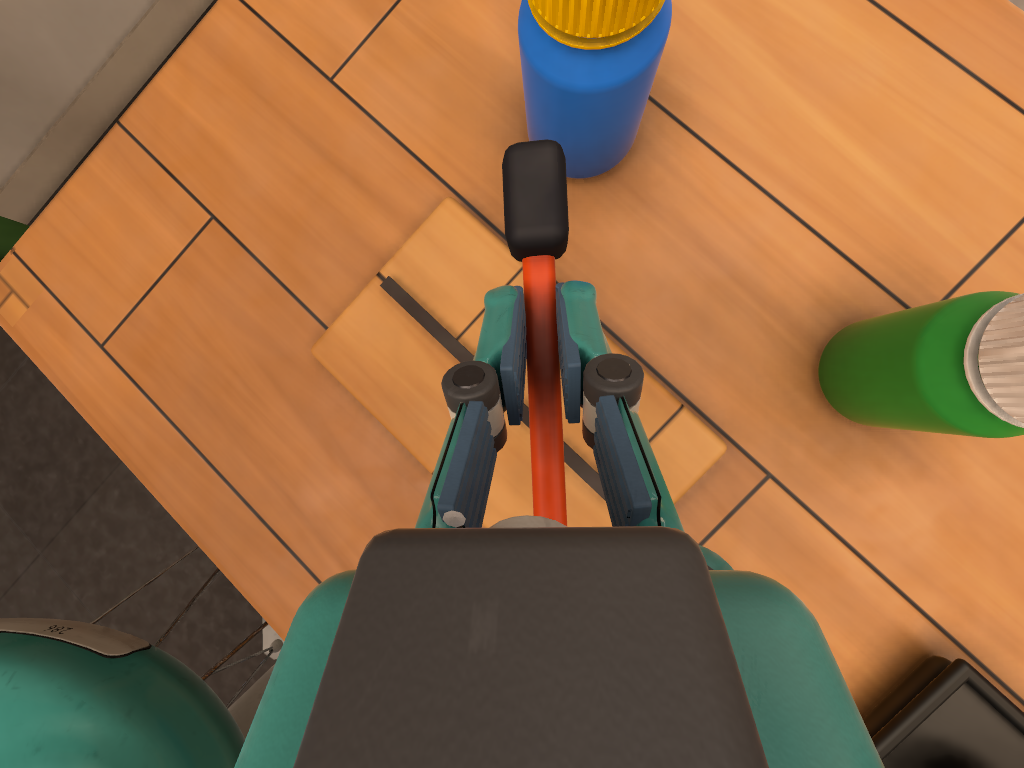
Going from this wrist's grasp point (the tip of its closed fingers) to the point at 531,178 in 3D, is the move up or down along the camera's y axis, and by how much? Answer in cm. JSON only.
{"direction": "up", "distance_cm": 5.2}

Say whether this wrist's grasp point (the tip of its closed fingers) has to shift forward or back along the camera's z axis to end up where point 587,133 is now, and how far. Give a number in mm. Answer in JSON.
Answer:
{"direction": "forward", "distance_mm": 64}

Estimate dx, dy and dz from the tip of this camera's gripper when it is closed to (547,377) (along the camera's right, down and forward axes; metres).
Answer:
(0.003, 0.014, 0.006)

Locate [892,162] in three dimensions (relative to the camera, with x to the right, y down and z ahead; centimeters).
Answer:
(21.6, -12.6, 22.6)

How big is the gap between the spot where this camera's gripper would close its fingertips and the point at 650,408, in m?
0.113

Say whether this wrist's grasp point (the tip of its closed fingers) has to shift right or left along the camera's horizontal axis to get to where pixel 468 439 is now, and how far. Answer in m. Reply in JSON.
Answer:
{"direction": "left", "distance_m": 0.020}

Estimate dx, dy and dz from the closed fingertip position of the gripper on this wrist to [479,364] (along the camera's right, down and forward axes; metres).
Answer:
(-0.019, 0.011, -0.028)

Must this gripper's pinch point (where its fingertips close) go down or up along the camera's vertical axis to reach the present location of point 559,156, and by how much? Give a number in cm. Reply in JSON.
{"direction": "up", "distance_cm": 6.0}

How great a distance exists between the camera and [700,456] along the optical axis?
0.716 feet

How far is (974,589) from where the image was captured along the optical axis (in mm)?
216

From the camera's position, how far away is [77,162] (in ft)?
4.438

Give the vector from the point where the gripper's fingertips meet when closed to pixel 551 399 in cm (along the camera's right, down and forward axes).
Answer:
(0.4, 2.1, 0.6)

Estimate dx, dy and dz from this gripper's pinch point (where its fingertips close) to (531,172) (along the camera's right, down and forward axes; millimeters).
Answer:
(-3, -54, -3)

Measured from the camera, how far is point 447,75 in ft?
0.837

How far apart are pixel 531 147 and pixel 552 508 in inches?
4.84

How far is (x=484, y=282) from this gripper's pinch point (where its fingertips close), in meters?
0.111

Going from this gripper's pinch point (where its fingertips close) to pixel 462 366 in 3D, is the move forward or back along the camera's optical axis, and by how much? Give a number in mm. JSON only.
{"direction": "back", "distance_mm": 27}

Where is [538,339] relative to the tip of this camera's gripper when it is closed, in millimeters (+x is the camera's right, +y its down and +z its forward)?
(0, 0, 7)
